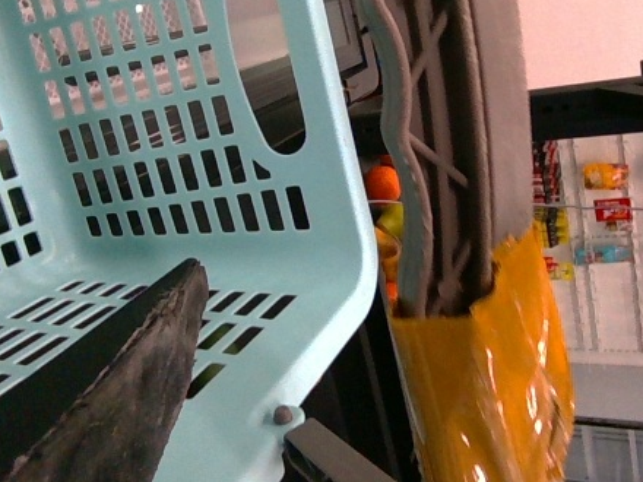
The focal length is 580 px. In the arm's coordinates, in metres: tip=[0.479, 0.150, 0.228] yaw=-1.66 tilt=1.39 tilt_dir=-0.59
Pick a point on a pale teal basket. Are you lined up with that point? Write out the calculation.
Pale teal basket: at (92, 69)
Going straight down, the gripper lands at: (436, 283)
Gap right in the image ≈ 0.090 m (as if seen from straight overhead; perspective puts the point's pixel left of the landing spot)
Gap up in the image ≈ 0.170 m
Image right, in the arm's axes = (cos(yaw), sin(yaw)) = (cos(-1.66), sin(-1.66)) = (-0.089, -0.996)
Image up, in the arm's axes = (-sin(yaw), cos(yaw)) = (0.996, -0.089)
Move = gap right × image right + gap up × image up = 0.090 × (-0.089, -0.996) + 0.170 × (0.996, -0.089) = (0.161, -0.105) m
New position = tip + move = (0.479, 0.150) + (0.161, -0.105) = (0.640, 0.045) m
Length of the move = √(0.161² + (-0.105)²) = 0.192 m
Lined up (within 0.02 m)? 0.192 ≥ 0.02, so no
